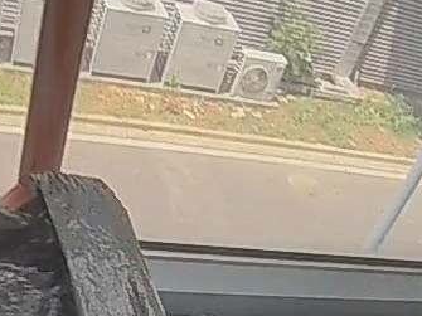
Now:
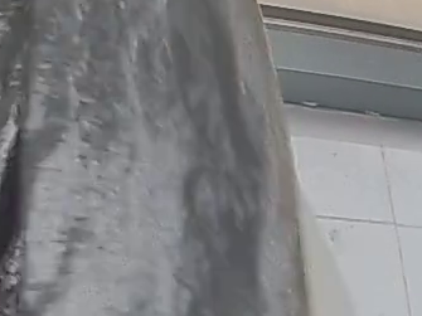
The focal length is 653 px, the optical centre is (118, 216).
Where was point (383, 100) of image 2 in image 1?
[215, 309]
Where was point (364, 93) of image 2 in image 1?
[200, 306]
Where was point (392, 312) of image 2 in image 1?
out of view
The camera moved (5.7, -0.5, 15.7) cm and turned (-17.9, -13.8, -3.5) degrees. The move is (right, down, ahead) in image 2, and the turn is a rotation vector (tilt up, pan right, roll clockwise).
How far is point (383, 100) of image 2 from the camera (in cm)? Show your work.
Same point in image 1: (215, 309)
Lens distortion: too large to triangulate
Depth by eye ≈ 59.5 cm
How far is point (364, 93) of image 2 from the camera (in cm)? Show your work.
Same point in image 1: (200, 306)
Lens distortion: too large to triangulate
Depth by eye ≈ 59.3 cm
